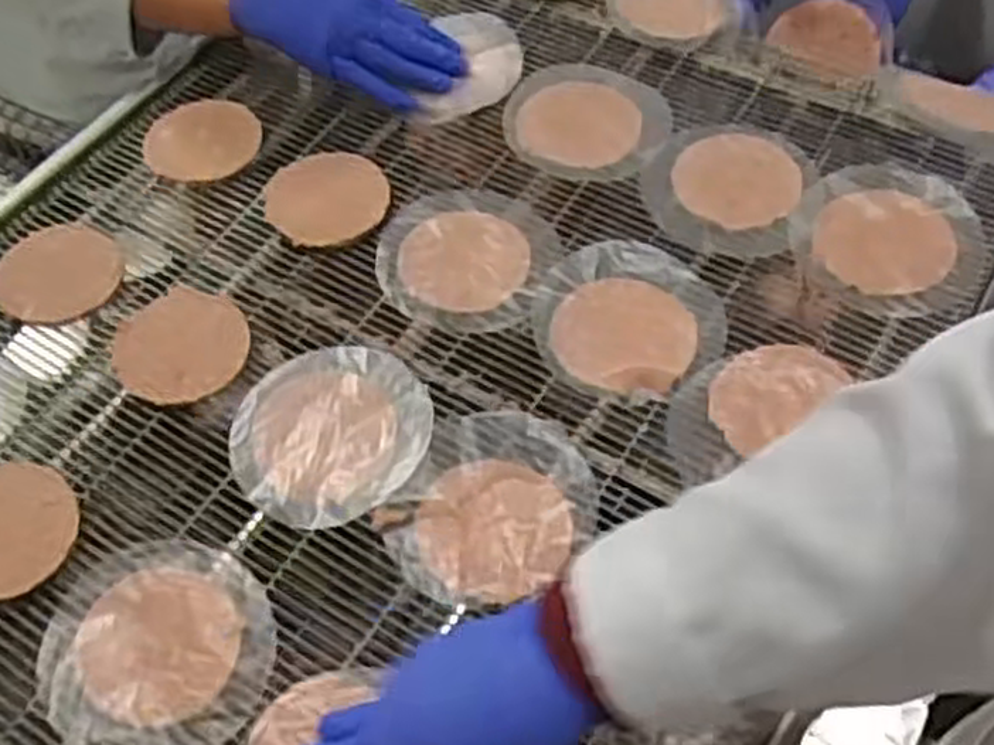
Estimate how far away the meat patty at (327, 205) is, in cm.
73.9
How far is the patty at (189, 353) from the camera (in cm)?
67.7
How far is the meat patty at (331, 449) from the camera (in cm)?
63.3
